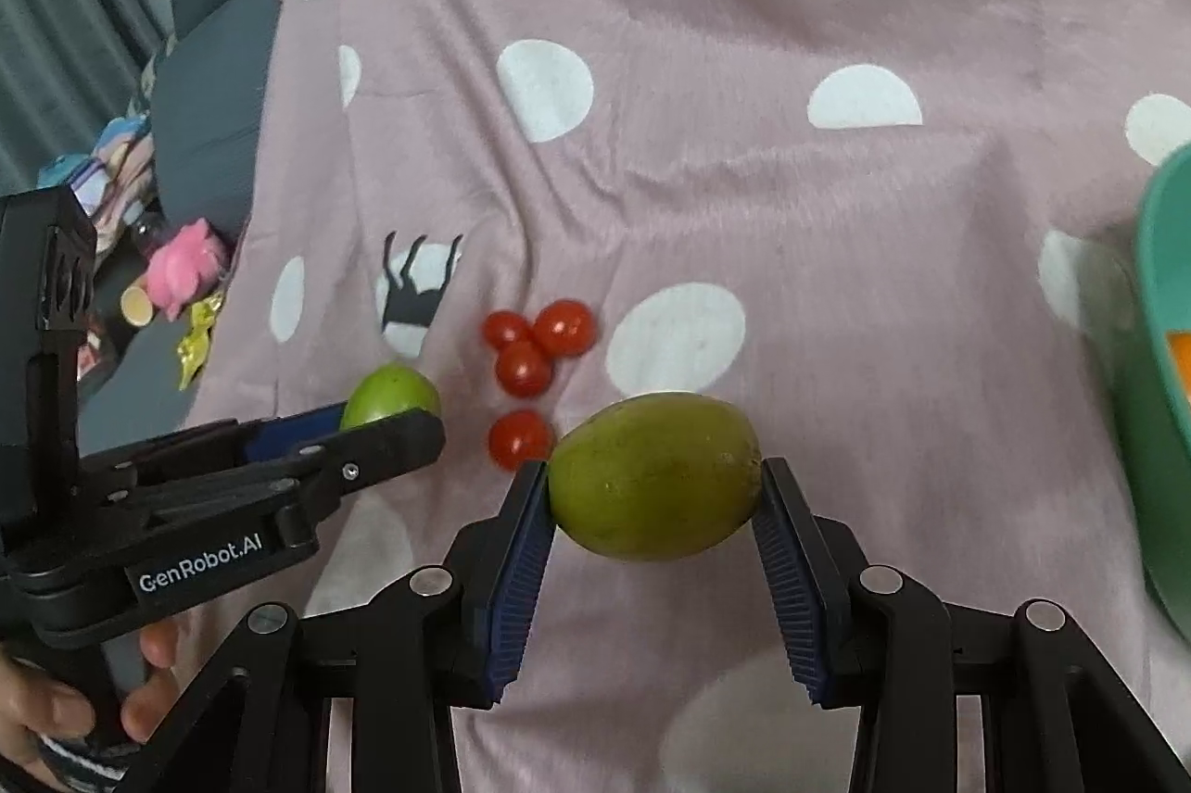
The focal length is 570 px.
Operator: Is it the olive-green fruit at <655, 478> or the pink spotted cloth that's farther from the camera?
Robot: Probably the pink spotted cloth.
Operator: width of the olive-green fruit at <655, 478>?
Robot: Looks like 4.2 centimeters.
Operator: Teleop here, how wide is the red tomato at <567, 323> so I can set the jaws?
Robot: My estimate is 3.1 centimeters.
